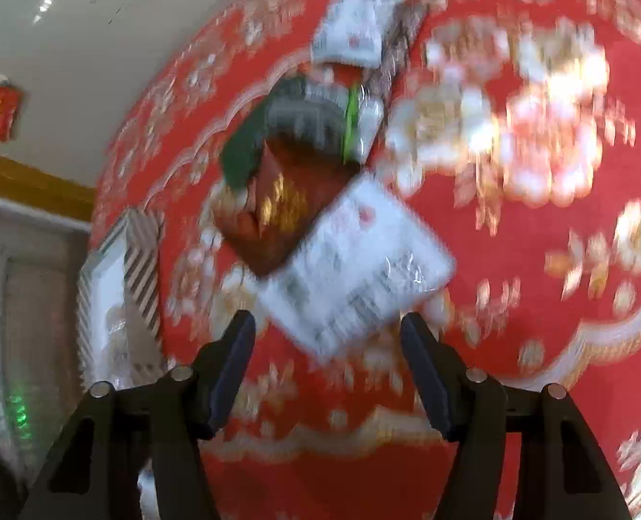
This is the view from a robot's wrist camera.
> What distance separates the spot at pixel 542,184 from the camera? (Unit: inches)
3.5 in
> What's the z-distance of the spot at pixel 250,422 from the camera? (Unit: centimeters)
15.1 cm
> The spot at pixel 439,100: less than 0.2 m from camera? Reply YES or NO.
YES
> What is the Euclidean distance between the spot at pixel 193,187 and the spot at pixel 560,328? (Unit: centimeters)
25.1 cm
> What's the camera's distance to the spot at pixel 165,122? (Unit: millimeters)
292 mm
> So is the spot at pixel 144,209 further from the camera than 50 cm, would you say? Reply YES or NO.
NO
